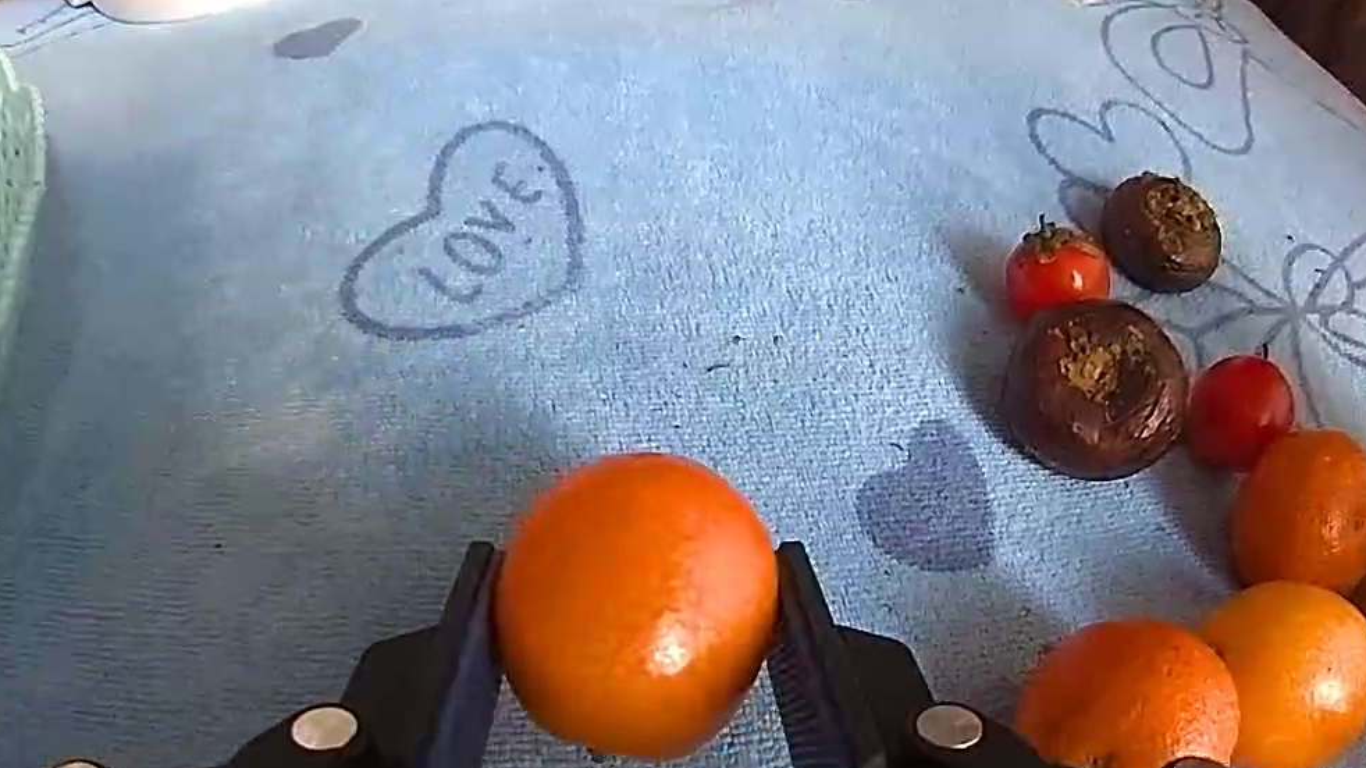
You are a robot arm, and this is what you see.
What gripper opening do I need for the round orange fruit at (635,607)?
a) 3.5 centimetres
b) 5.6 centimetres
a
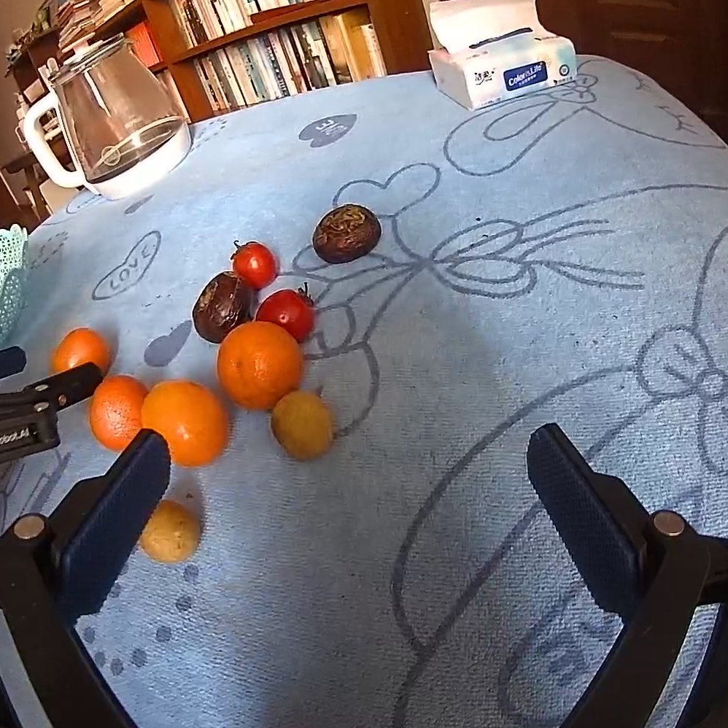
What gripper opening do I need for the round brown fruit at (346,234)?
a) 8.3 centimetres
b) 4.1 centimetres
b
